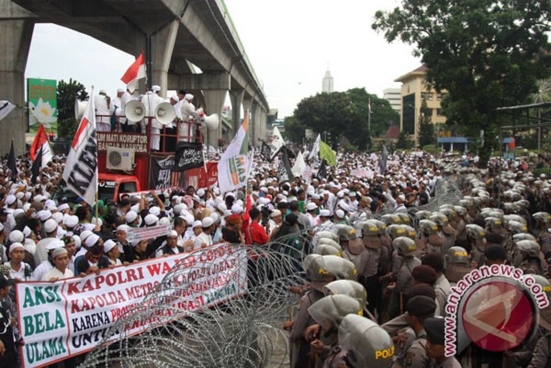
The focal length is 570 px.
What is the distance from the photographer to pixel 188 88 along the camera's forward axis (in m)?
52.5

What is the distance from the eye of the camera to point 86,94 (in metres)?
64.8

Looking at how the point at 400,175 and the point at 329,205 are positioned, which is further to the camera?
the point at 400,175

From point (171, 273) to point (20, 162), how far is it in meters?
20.3

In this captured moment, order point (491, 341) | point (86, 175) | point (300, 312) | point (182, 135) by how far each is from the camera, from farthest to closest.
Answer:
1. point (182, 135)
2. point (86, 175)
3. point (300, 312)
4. point (491, 341)

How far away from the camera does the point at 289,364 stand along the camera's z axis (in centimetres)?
574

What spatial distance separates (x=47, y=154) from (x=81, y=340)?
1192cm

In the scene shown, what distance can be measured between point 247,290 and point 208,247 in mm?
1434

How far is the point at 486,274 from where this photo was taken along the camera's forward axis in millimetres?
3438

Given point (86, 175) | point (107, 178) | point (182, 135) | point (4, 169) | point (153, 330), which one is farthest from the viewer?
point (4, 169)

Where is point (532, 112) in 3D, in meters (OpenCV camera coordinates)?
(15.65, -4.31, 34.41)

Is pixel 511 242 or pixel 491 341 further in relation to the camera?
pixel 511 242

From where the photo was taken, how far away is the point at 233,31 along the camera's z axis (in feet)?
131

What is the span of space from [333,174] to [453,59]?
9.47m

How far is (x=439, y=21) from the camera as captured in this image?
29.6 metres

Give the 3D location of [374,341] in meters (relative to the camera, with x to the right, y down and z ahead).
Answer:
(0.59, 0.92, 3.34)

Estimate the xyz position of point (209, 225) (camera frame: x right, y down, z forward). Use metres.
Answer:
(-1.04, 0.65, 8.83)

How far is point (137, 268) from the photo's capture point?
6.79 metres

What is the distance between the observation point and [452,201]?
1363 cm

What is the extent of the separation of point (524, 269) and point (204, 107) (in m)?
50.4

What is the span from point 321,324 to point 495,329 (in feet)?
4.38

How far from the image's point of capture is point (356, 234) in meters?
7.93

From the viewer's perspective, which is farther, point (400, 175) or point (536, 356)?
point (400, 175)
